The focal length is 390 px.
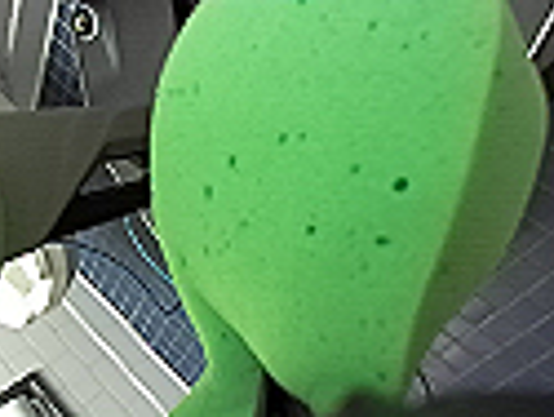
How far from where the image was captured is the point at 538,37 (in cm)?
36.0

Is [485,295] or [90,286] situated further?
[90,286]

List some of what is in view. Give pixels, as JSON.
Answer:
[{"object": "sponge", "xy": [343, 188]}]

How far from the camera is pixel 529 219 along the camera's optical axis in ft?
2.23

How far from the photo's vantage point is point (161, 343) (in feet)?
3.81

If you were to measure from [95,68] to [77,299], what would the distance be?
0.76 metres

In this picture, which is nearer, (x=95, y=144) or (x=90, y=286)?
(x=95, y=144)

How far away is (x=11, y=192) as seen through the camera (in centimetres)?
18.6

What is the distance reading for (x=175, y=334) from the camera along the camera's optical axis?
44.22 inches

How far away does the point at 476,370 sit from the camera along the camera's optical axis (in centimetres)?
79.8

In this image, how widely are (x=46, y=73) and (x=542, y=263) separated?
1255mm

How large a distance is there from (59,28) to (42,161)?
3.312 feet

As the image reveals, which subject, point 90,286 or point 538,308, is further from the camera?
point 90,286

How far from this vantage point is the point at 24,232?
0.19 metres

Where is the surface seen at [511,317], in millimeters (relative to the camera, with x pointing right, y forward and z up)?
(422, 742, -197)

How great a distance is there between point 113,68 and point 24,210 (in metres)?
0.50

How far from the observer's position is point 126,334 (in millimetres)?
1141

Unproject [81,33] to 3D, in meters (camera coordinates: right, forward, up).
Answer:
(-0.320, 0.607, 0.288)
